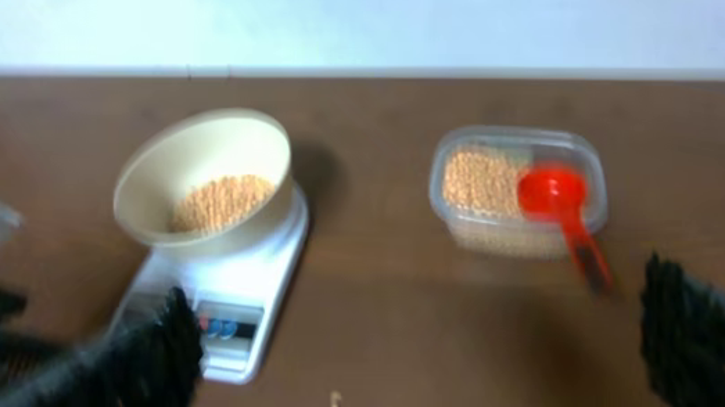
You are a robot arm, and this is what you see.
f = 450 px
the red scoop lateral position vs fingertips: Right by 0.139 metres
the white scale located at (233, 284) left/right of gripper: Left
